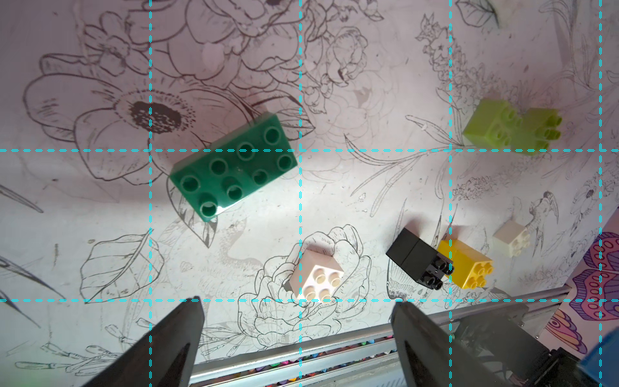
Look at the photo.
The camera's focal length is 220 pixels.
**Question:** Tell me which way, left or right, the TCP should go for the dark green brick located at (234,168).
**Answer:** left

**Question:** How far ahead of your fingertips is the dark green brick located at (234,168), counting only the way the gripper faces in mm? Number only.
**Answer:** 47

